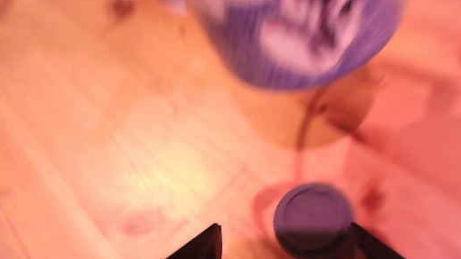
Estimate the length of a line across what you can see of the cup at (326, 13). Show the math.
True span ≈ 7.3 cm
Edges: (198, 13), (400, 13)
Apparent span = 400 − 198 = 202 px
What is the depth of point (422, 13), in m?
0.282
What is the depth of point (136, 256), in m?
0.234
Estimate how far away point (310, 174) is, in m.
0.236
